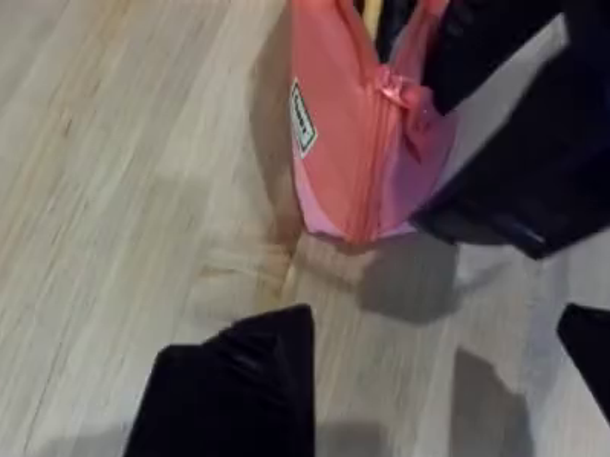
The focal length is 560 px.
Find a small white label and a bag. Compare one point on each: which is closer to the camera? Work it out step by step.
Small white label: at (305, 130), depth ~ 29.7 cm
Bag: at (372, 135), depth ~ 25.1 cm
Compare the depths: 25.1 < 29.7
Answer: bag
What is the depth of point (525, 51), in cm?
37.6
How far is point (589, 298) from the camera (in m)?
0.325
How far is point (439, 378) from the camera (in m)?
0.300
